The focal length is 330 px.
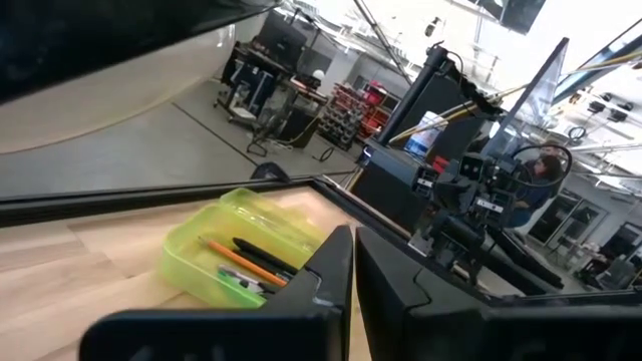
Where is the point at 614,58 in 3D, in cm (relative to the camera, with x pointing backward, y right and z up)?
(-279.8, 252.8, 108.7)

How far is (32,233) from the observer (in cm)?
24.7

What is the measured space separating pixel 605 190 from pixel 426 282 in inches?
176.05

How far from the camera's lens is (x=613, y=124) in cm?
334.4

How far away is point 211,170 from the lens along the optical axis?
6.735 feet

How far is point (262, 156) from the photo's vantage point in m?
2.60

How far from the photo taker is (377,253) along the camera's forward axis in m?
0.08

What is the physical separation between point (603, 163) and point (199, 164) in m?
4.10

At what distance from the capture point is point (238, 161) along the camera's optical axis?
234.0cm

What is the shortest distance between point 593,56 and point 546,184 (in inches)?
142.28

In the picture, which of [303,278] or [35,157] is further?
[35,157]

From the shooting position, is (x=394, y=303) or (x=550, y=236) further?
(x=550, y=236)

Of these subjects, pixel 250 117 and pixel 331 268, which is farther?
pixel 250 117

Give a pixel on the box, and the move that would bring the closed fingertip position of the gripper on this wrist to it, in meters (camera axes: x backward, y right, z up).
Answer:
[216,246], offset (-0.222, -0.120, -0.045)

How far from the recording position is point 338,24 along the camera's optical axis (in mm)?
3837

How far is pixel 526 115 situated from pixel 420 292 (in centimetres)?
62.0

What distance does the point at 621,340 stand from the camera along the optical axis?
0.116 feet

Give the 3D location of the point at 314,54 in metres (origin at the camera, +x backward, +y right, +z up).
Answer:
(-3.814, -0.109, 1.517)
